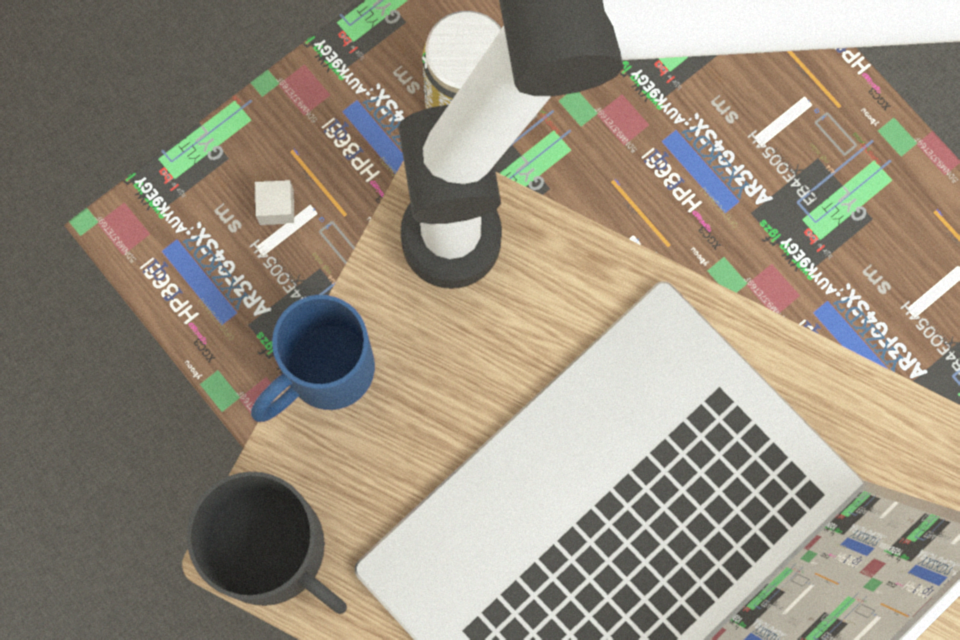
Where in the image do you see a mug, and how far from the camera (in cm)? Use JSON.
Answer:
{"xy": [258, 541], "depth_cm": 127.8}

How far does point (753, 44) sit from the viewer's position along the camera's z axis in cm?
93.6

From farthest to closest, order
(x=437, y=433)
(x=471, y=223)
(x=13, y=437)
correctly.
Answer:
(x=13, y=437) > (x=437, y=433) > (x=471, y=223)

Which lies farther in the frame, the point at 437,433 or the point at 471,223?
the point at 437,433

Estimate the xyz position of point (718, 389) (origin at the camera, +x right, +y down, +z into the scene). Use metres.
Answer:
(0.178, 0.052, 1.296)

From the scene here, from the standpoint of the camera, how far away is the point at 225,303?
1.320m

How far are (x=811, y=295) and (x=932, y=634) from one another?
0.267m

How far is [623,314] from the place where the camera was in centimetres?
131.0

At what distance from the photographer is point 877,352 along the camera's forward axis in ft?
4.319

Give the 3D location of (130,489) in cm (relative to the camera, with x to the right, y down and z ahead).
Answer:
(-41.6, 20.2, 206.7)

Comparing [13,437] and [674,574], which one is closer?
[674,574]

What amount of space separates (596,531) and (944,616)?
0.864 ft

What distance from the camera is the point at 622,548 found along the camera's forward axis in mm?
1271

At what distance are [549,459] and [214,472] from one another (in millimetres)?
872

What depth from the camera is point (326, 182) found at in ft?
4.397

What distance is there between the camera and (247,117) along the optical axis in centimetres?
135.1

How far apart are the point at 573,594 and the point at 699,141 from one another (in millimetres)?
364

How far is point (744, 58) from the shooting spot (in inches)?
53.72
